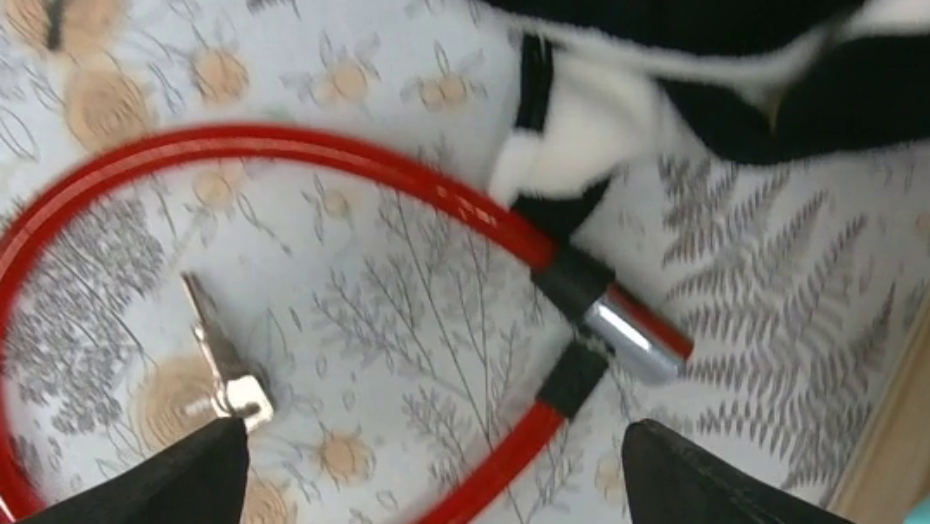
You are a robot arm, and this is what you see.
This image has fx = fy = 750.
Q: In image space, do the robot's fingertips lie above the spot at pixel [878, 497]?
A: Yes.
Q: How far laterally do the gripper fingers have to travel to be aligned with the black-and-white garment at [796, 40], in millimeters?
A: Close to 104 mm to the right.
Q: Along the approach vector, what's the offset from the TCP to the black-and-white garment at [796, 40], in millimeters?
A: 124 mm in the pointing direction.
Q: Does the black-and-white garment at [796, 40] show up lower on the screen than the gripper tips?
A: No.
